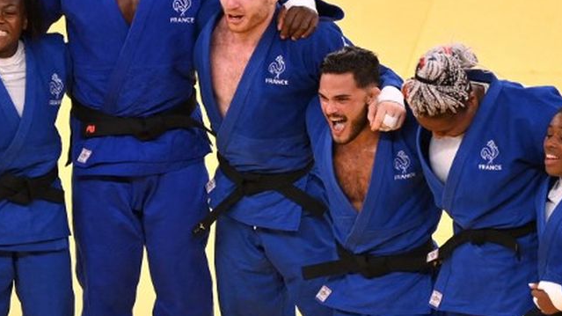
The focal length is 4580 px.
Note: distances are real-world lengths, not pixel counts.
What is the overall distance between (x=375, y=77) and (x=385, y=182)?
0.36 m

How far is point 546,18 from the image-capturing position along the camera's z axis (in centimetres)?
2401

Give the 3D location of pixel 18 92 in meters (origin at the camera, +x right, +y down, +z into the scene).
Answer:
(-0.90, -0.22, 15.80)

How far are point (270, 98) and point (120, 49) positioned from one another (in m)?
0.59

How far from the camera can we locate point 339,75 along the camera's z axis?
49.3 ft

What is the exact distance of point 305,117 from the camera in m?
16.0

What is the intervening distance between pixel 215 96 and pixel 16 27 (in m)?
0.82

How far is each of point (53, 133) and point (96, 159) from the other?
21cm

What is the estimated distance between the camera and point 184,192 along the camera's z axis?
1630 centimetres

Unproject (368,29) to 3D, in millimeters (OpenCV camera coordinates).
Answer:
(452, -667, 23785)

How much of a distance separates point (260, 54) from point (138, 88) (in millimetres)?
549

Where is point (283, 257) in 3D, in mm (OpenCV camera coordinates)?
(9, 348, 16014)

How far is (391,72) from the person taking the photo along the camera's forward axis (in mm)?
15526

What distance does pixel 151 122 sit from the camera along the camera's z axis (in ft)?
53.1

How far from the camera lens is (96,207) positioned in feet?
53.2

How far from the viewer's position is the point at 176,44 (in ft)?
53.0

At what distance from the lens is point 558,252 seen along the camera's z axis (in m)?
14.5

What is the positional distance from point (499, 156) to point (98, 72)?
1961mm

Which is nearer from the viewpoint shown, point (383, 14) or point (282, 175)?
point (282, 175)

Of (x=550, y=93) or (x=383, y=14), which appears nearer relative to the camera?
(x=550, y=93)

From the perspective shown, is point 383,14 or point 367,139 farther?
point 383,14
